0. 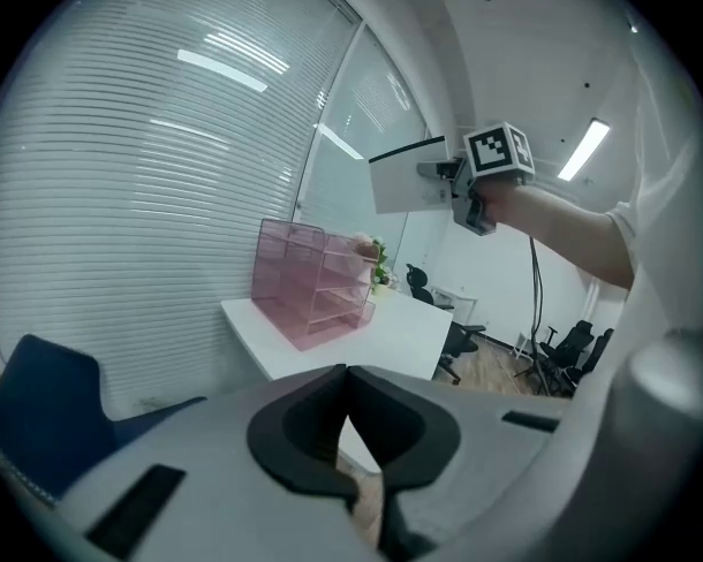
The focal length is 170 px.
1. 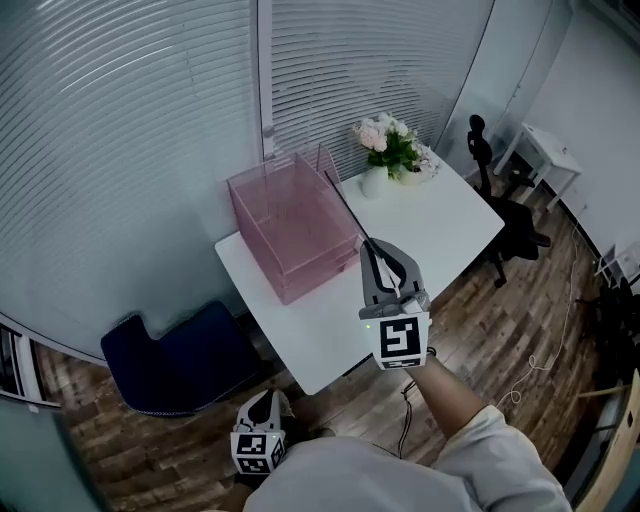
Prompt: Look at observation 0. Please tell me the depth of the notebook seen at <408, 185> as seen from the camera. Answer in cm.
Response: around 34.9 cm

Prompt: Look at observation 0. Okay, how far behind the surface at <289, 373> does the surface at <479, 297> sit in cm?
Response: around 237.3 cm

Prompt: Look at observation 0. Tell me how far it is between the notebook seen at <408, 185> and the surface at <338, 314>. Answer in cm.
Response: around 35.8 cm

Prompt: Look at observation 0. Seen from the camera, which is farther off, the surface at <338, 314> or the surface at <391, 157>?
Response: the surface at <338, 314>

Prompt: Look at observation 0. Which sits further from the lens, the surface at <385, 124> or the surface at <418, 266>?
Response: the surface at <418, 266>

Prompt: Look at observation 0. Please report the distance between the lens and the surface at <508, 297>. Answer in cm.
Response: around 246.5 cm

